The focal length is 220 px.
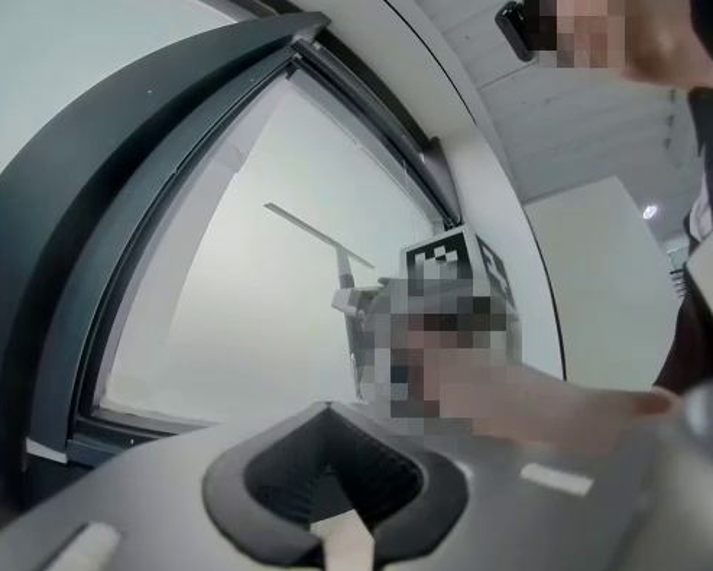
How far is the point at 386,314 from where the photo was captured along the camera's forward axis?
0.187 metres

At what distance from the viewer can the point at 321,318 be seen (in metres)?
0.341

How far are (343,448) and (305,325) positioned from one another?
0.791 ft

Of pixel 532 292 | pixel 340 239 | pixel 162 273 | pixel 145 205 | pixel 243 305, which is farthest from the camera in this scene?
pixel 532 292

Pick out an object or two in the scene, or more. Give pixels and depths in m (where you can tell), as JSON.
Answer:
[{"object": "squeegee blade", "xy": [310, 230], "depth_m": 0.371}, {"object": "glass", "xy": [246, 321]}]

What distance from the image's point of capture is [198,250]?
0.723 ft

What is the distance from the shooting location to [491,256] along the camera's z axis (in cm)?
16.6

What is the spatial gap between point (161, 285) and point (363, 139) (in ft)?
2.114

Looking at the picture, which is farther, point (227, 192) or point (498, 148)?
point (498, 148)

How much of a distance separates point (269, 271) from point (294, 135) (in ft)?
1.059

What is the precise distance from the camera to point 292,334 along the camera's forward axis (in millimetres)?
293

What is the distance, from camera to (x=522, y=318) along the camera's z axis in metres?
0.615

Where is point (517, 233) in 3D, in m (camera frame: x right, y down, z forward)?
(0.594, -0.198, 0.725)

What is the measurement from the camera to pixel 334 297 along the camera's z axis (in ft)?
0.893

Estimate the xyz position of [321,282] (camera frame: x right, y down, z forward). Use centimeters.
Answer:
(-5.8, -0.5, 36.1)

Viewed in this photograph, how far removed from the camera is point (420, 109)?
3.474ft

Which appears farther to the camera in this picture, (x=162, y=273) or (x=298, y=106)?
(x=298, y=106)

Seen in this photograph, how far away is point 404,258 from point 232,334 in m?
0.209
